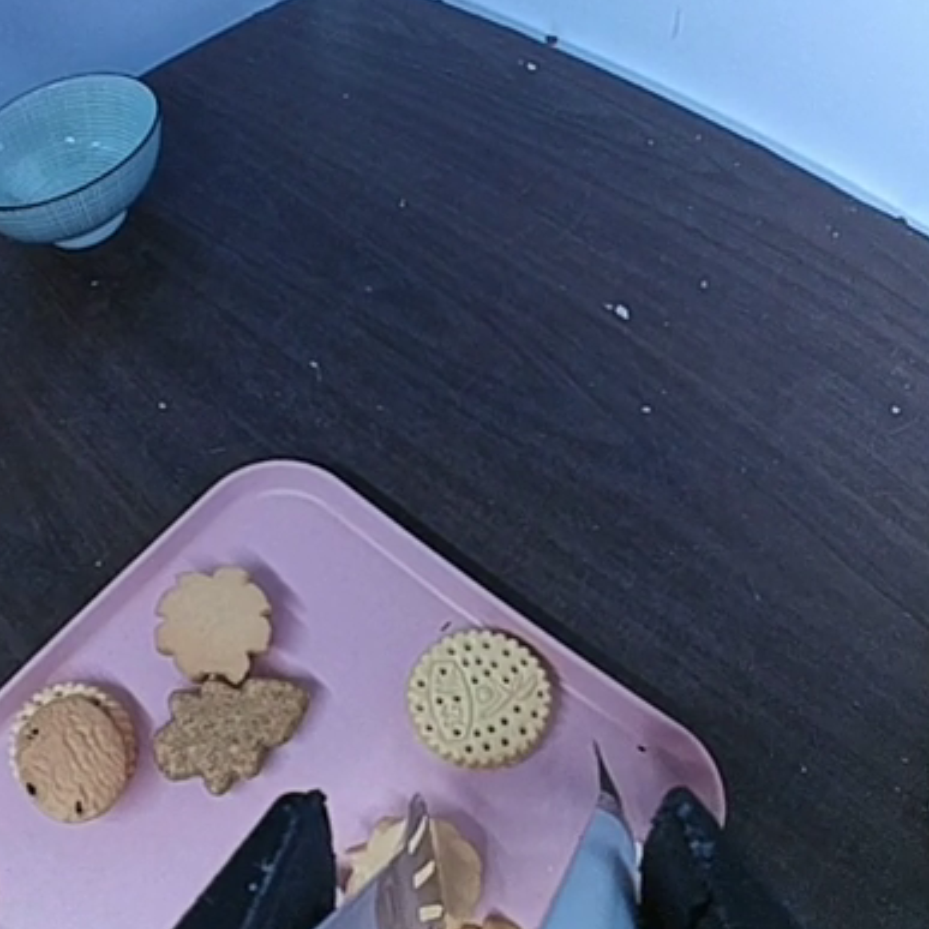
**Which piece, left or right, would the ruffled tan cookie at pixel [212, 632] land in if the picture were sliced top to bottom at a point between the ruffled tan cookie at pixel [212, 632] and the tan swirl cookie at pixel [478, 692]?**
left

**Someone sharing the camera's viewpoint is told to glance toward the bowl at pixel [58, 164]. With 12 o'clock straight ahead, should they glance nearer 3 o'clock or 9 o'clock?**
9 o'clock

**Is the x-value of the ruffled tan cookie at pixel [212, 632] larger than that of the tan swirl cookie at pixel [478, 692] in the image?**
no

**Does the bowl at pixel [58, 164] lie within pixel columns width / 2 to width?**
no

